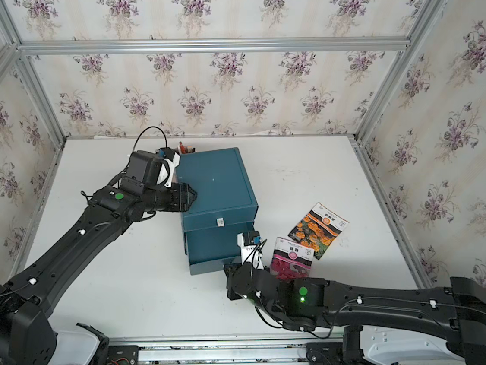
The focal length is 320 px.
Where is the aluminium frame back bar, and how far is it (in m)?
(150, 43), 0.969 m
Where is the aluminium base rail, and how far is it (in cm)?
(204, 359), 76.3 cm
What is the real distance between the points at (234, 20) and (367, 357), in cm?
90.3
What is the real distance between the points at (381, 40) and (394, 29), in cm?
4.3
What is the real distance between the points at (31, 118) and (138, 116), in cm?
36.2
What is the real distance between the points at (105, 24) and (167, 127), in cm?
43.1
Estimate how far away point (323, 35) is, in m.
0.981
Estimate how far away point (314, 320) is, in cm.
53.7
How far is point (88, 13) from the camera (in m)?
0.908
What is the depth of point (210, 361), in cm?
76.1
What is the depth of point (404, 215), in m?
1.036
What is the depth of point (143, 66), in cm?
103.5
